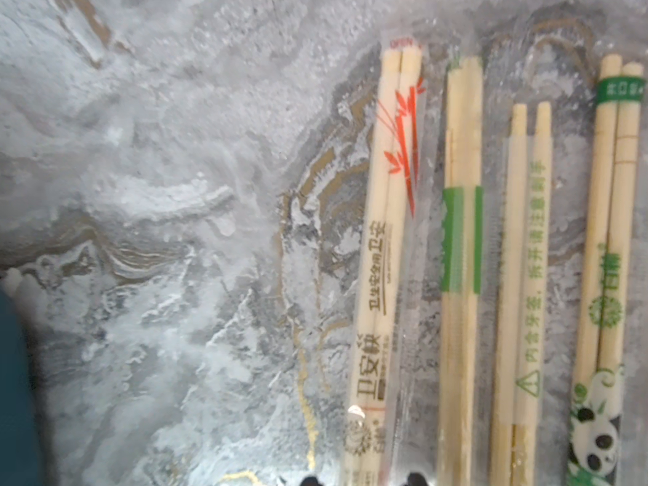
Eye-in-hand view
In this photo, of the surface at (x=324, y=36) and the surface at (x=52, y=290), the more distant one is the surface at (x=52, y=290).
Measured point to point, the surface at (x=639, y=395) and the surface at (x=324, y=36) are 135 millimetres apart.
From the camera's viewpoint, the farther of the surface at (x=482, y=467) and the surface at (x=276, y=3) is the surface at (x=276, y=3).
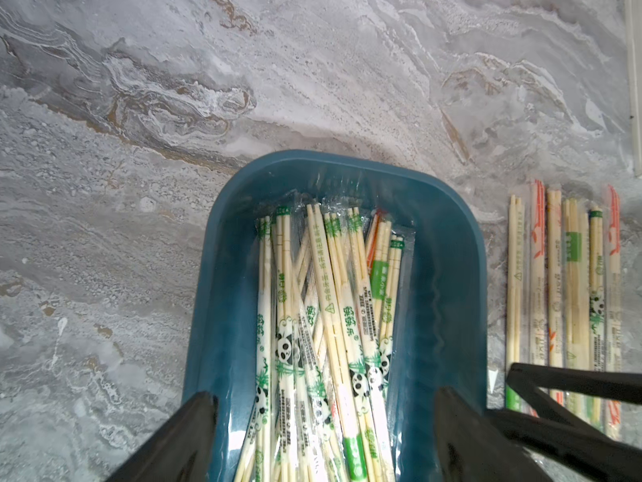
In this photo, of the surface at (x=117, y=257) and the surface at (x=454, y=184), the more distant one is the surface at (x=454, y=184).
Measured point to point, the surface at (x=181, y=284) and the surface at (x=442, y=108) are 257 millimetres apart.
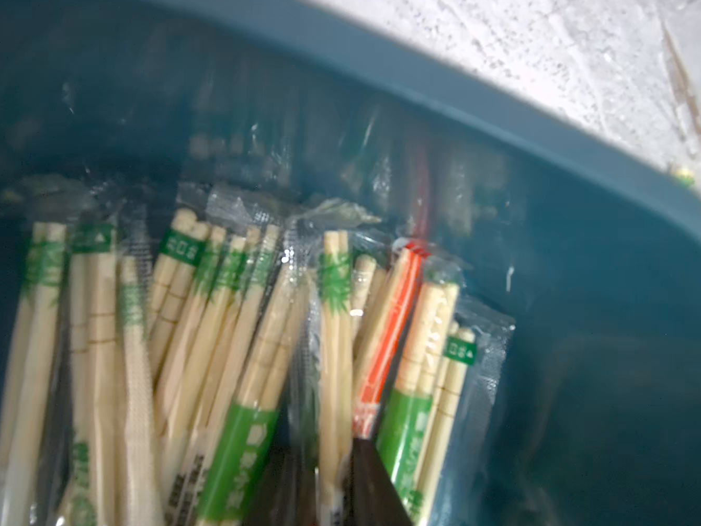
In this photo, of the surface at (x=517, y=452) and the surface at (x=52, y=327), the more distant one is the surface at (x=517, y=452).
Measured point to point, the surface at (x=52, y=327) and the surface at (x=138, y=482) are 37 millimetres apart.
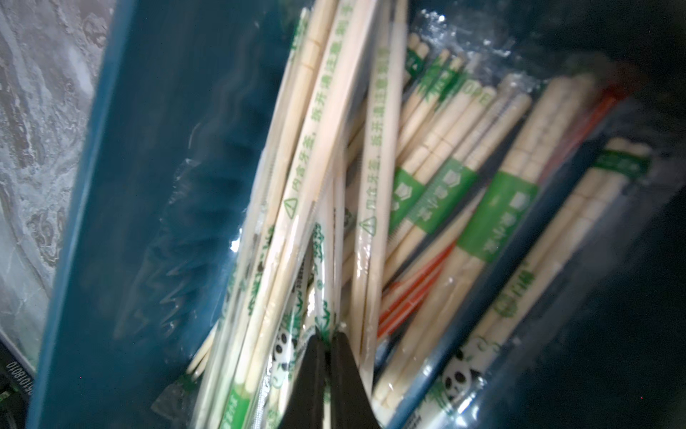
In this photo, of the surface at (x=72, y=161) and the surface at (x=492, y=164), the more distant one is the surface at (x=72, y=161).
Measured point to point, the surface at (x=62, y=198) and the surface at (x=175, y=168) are 161 millimetres apart.
